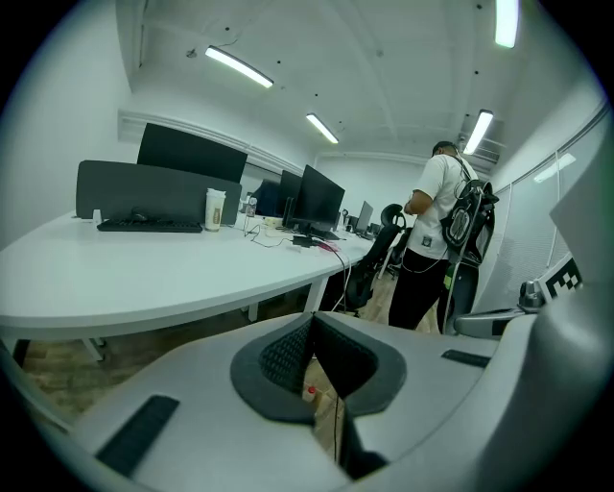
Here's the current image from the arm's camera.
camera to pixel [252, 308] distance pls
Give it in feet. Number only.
3.4
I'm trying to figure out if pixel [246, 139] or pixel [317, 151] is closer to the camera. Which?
pixel [246, 139]
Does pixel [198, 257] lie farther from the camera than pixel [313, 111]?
No.
